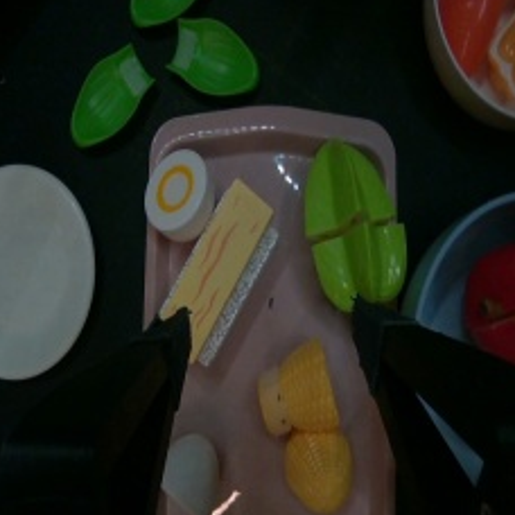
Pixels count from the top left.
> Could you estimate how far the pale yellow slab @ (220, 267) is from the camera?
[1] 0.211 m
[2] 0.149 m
[1]
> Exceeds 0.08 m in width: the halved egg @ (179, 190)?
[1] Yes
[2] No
[2]
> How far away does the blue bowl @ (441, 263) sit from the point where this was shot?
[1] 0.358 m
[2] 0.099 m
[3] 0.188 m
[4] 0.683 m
[3]
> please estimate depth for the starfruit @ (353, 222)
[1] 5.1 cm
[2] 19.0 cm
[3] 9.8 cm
[2]
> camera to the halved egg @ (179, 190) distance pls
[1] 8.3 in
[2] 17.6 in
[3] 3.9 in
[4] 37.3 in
[1]
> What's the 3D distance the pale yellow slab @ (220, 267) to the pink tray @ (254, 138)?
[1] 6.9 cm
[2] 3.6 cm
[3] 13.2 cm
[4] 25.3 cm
[1]
